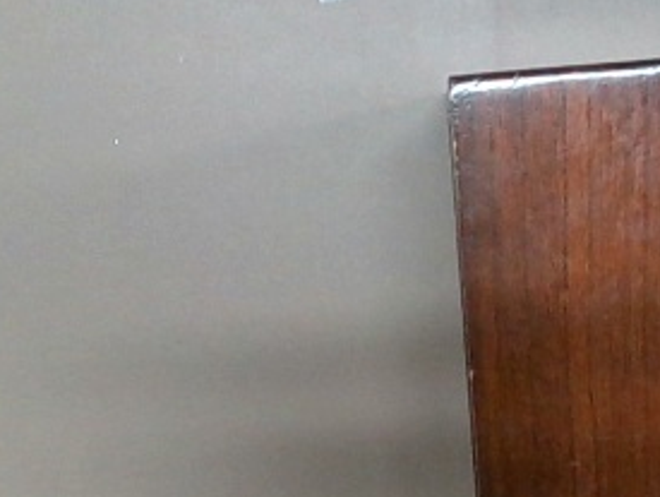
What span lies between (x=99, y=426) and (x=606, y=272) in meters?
0.368

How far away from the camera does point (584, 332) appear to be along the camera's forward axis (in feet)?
1.139

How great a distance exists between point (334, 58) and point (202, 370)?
208 mm

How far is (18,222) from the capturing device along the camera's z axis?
1.916ft

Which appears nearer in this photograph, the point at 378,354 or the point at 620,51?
the point at 620,51

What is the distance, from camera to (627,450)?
13.84 inches

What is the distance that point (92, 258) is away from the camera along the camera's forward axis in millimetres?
582

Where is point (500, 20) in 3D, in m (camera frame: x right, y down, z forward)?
(0.100, -0.134, 0.536)

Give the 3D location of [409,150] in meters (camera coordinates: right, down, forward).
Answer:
(0.048, -0.059, 0.552)

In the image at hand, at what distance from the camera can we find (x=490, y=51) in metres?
0.539

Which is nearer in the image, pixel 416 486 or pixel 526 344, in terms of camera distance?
pixel 526 344

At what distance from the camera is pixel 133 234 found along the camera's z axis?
1.894 feet

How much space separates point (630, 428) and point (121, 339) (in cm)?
34.0

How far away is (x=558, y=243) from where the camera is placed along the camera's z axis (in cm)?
34.4

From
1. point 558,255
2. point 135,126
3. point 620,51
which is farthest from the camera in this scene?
point 135,126

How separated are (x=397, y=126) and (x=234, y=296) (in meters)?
0.144

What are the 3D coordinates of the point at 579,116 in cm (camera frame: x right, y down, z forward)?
(9.2, -4.9, 33.6)

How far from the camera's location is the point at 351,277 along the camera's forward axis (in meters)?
0.566

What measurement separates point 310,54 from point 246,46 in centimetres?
3.9

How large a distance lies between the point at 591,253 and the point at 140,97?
12.62 inches

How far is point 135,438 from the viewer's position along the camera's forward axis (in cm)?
59.5

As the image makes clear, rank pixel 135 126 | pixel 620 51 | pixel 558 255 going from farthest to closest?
pixel 135 126 > pixel 620 51 > pixel 558 255

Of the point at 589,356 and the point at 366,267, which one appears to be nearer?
the point at 589,356
